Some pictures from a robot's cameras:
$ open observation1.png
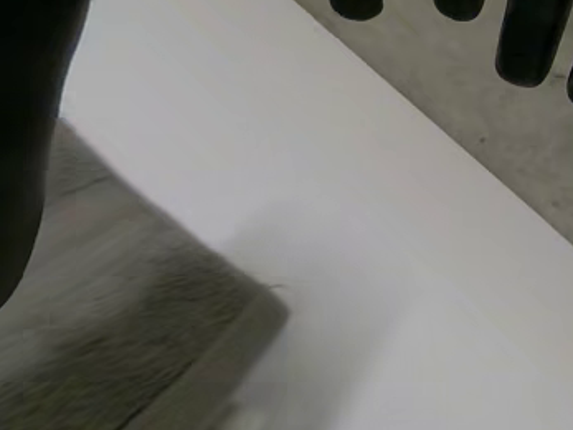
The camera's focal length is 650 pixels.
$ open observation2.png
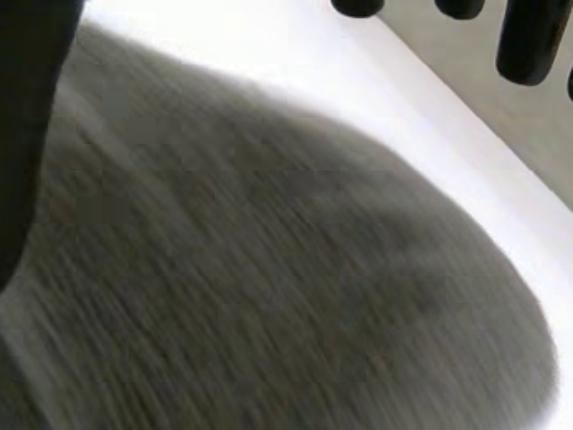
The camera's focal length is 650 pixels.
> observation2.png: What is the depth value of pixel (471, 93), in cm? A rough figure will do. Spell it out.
seventy-eight centimetres
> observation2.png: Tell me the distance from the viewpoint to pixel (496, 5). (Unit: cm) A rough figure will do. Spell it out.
seventy-six centimetres
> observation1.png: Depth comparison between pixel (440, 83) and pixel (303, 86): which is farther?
pixel (440, 83)
